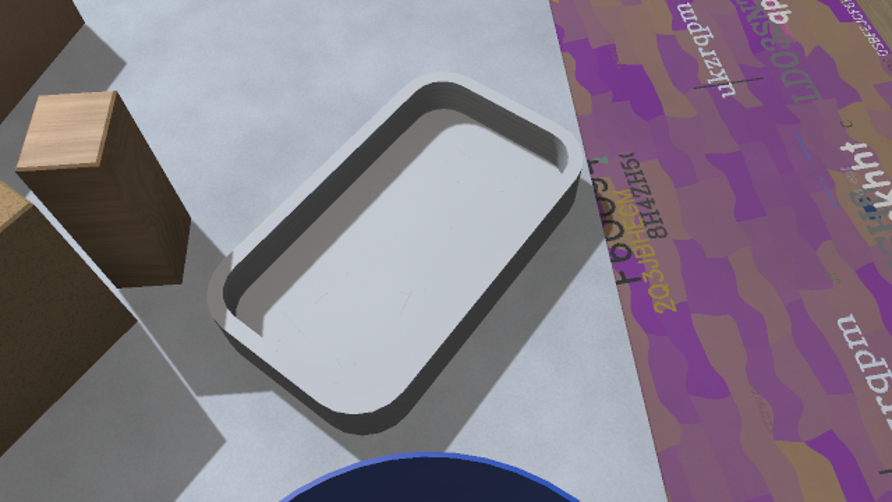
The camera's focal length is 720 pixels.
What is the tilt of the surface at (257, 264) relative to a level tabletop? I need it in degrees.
90
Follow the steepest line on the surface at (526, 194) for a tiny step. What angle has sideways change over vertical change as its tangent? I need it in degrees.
90
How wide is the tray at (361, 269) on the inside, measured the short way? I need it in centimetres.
6.8
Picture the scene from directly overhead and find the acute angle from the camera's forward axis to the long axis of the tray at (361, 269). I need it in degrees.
39
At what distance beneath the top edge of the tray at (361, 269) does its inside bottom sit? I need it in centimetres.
1.6
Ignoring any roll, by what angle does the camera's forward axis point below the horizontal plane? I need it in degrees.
59
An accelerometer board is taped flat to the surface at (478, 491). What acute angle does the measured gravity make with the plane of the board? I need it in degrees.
3
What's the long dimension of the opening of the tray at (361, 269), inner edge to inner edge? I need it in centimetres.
12.5
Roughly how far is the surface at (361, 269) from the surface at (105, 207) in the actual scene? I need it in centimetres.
8.6
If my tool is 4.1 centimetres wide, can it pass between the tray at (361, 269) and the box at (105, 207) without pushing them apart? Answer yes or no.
No.
